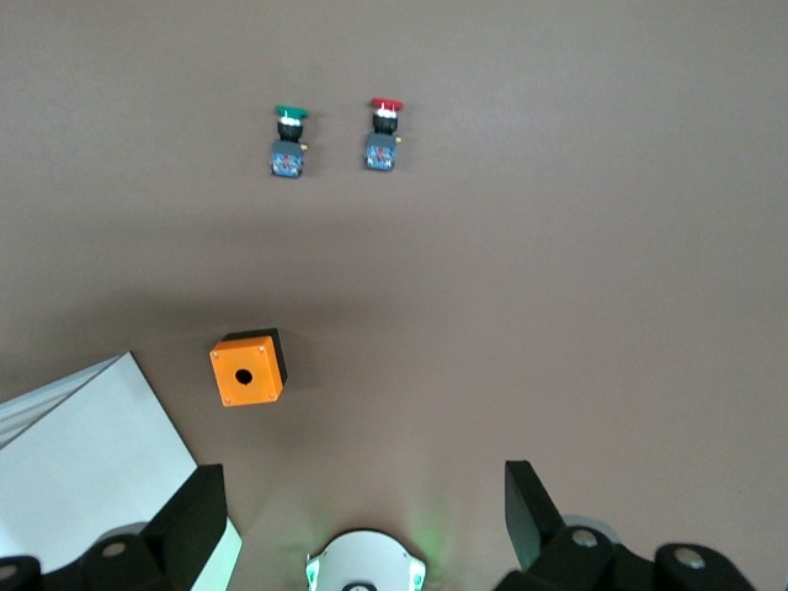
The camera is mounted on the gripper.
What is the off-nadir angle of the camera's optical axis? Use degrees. Around 17 degrees.
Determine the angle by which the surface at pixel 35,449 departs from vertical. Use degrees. Around 3 degrees.
